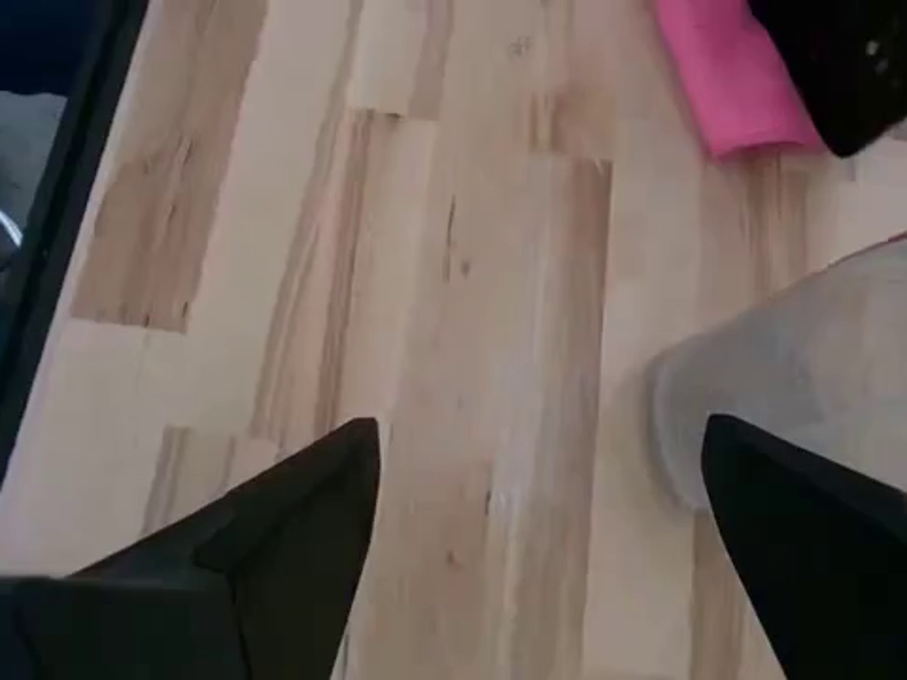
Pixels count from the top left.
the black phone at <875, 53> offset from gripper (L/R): 17 centimetres right
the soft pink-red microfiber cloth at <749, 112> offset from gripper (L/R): 12 centimetres right
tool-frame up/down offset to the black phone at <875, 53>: 8 centimetres up
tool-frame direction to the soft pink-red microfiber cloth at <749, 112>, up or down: up
